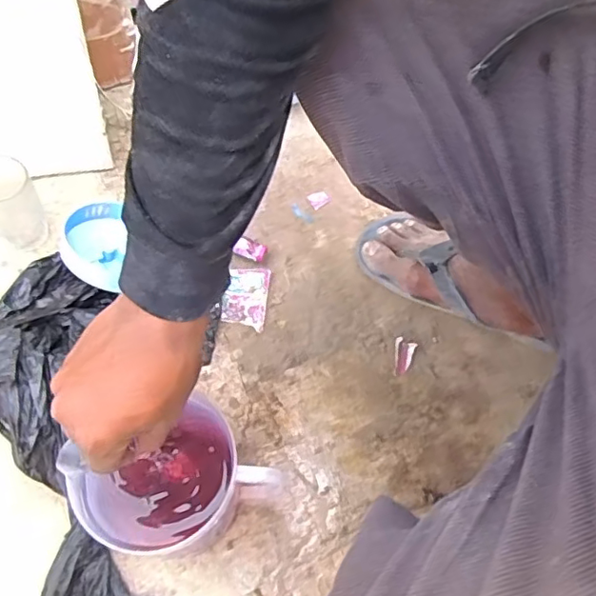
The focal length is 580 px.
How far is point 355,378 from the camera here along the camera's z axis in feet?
2.006

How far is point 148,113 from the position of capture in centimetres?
29.4

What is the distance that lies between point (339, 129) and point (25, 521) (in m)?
0.439

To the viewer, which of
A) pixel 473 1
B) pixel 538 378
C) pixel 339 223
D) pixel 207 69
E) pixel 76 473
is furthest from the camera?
pixel 339 223

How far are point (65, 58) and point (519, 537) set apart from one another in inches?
26.04

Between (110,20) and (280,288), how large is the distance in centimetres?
41.4

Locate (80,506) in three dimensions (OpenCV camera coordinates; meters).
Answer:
(-0.157, 0.151, 0.417)

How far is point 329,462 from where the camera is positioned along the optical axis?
565 millimetres

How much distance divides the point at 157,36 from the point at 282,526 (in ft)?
1.401

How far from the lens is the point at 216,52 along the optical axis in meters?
0.270

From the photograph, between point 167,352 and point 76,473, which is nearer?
point 167,352

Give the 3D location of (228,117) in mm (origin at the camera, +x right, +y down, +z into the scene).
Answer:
(-35, -91, 292)

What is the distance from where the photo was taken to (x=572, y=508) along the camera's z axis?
0.256 m

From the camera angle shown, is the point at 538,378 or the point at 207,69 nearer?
the point at 207,69

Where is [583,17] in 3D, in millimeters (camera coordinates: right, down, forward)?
(154, -152, 312)

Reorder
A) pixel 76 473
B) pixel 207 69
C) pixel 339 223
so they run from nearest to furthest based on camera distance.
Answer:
1. pixel 207 69
2. pixel 76 473
3. pixel 339 223

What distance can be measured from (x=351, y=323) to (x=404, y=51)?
359 mm

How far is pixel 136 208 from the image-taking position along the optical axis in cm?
32.0

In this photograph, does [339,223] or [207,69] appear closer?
[207,69]

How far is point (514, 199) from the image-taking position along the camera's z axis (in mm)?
347

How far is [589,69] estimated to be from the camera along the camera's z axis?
0.318m

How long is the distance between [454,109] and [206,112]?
5.60 inches

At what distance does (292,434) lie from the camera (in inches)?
22.60
